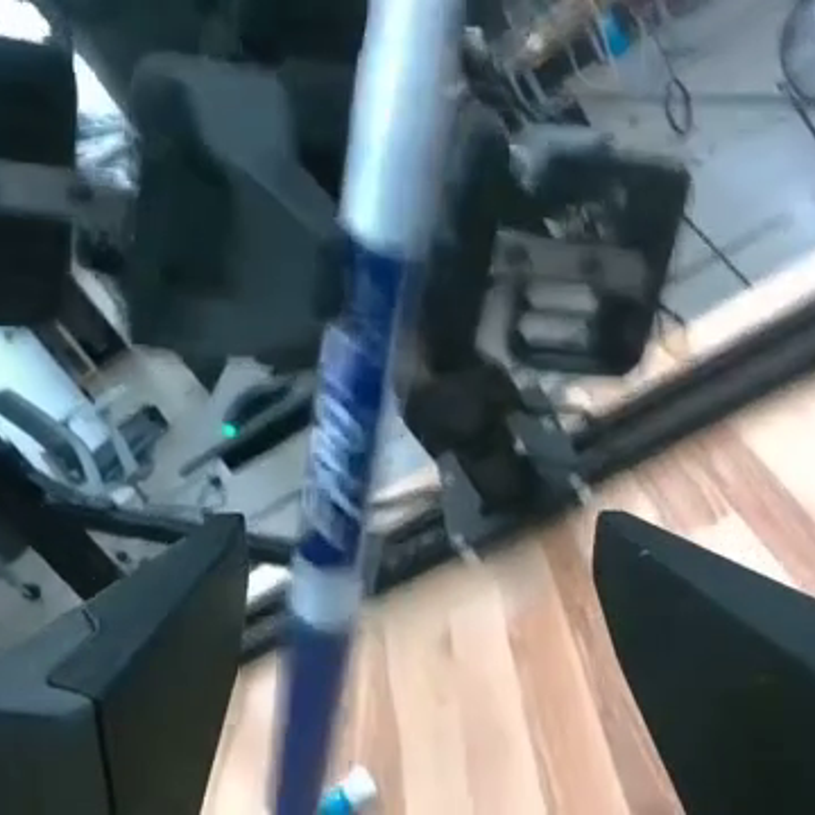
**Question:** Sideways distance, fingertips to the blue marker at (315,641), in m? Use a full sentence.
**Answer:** The lateral offset of the blue marker at (315,641) from the gripper fingertips is 0.016 m left.

